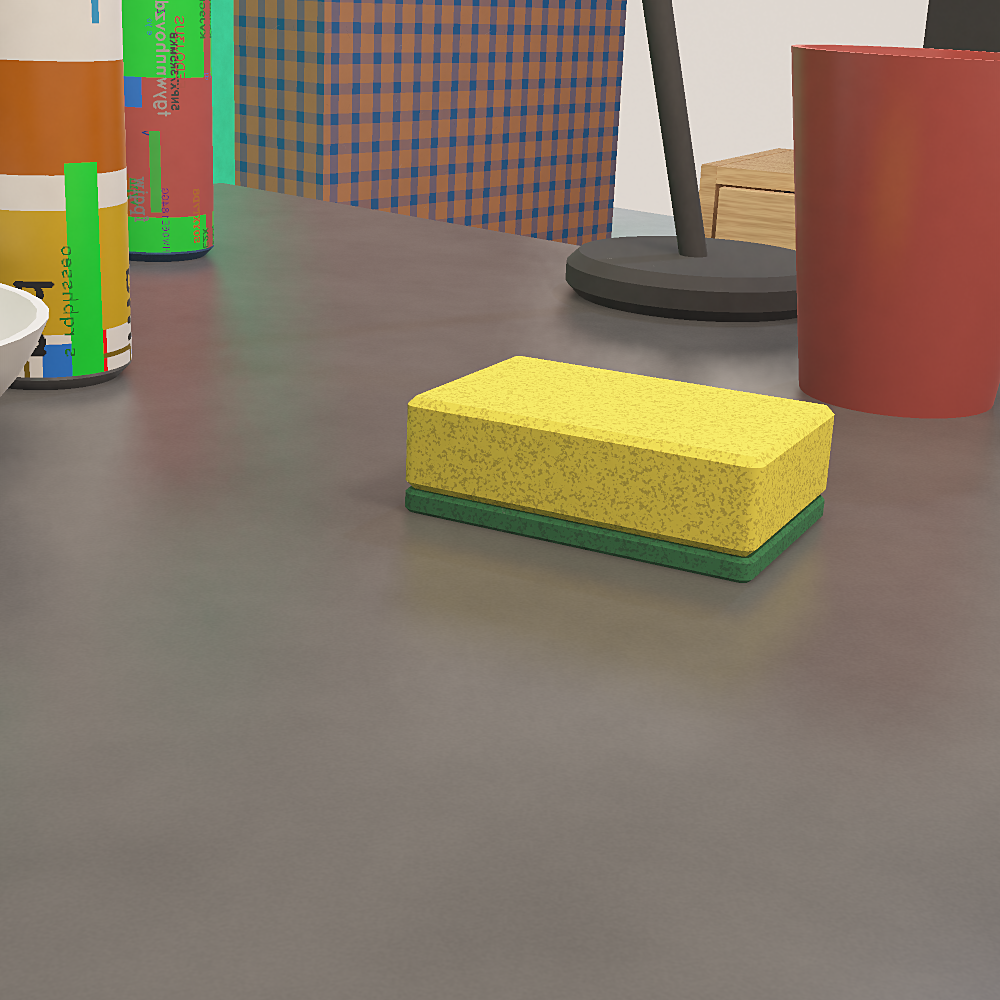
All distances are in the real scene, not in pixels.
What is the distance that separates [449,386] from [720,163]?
128.0 centimetres

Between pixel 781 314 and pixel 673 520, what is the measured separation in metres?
0.30

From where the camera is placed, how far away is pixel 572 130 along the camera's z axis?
187.1 cm

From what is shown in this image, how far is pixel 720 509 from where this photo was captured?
0.35m

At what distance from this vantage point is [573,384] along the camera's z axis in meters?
0.40

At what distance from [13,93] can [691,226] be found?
0.31 meters

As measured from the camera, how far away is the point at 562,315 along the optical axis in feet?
2.07

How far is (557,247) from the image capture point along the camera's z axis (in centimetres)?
79.3

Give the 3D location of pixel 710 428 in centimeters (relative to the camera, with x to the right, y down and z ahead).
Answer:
(4.9, -1.7, 36.7)

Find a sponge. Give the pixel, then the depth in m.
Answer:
(621,464), 0.360 m

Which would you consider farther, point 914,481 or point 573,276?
point 573,276

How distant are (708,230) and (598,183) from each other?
355 millimetres

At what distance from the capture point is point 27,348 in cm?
39.1

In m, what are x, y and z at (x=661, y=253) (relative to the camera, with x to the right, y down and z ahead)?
(0.069, -0.106, 0.677)

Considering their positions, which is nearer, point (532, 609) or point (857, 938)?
point (857, 938)

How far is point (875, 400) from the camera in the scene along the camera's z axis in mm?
502

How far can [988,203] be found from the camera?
47.3cm

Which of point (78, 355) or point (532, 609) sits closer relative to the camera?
point (532, 609)
